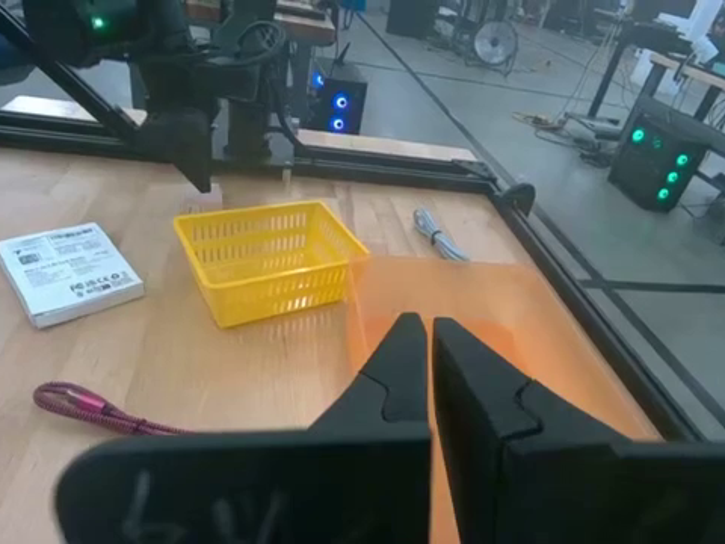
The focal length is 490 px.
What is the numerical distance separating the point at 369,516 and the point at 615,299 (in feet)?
8.241

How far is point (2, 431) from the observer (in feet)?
1.049

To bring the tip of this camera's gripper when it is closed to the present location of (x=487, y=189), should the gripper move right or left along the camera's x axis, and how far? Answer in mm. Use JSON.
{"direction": "right", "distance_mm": 178}

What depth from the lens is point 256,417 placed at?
359 millimetres

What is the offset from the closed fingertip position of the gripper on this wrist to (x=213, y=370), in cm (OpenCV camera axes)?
(-13.2, 5.9, 28.0)

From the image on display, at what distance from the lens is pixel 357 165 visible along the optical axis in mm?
739

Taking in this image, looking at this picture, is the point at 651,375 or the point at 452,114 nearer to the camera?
the point at 651,375

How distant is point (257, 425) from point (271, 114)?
450mm

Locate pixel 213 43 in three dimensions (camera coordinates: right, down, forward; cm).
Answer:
(-15.0, -23.2, 50.3)

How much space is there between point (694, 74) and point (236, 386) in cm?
392.8

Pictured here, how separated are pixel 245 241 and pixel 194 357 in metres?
0.141

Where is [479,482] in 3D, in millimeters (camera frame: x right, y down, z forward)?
(17, 31, 71)

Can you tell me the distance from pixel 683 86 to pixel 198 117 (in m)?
4.070

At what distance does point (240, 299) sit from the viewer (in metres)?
0.405

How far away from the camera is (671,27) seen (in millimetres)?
3469

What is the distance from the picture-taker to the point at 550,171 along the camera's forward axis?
352.7 centimetres

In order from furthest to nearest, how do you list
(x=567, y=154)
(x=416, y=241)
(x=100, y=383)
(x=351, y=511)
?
1. (x=567, y=154)
2. (x=416, y=241)
3. (x=100, y=383)
4. (x=351, y=511)

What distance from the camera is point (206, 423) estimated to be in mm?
348

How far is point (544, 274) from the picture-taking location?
589 millimetres

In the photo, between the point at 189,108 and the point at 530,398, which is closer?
the point at 530,398

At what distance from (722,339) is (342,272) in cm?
236.0

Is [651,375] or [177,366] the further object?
[651,375]

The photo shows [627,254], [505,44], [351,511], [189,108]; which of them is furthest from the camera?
[505,44]

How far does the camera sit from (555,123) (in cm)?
430.4

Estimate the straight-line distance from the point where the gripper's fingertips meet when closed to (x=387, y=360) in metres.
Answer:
0.029

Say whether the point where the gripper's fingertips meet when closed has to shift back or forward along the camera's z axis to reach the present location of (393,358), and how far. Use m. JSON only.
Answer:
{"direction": "back", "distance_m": 0.026}

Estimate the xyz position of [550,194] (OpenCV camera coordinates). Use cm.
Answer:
(124.6, -51.5, 317.4)
